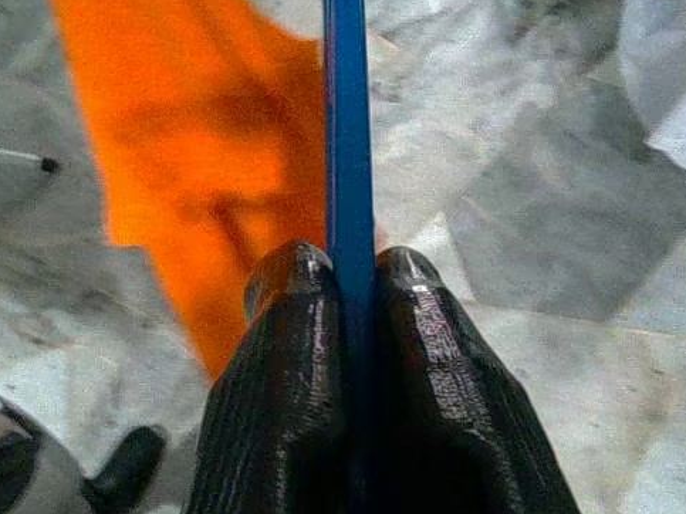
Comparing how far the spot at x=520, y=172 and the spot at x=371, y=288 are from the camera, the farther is the spot at x=520, y=172.
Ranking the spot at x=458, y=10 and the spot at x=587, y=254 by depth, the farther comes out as the spot at x=458, y=10.
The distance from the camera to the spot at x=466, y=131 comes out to 102 cm.
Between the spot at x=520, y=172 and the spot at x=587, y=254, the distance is 17 cm.
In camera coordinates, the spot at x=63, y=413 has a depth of 81 cm.
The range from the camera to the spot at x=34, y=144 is 105 cm.
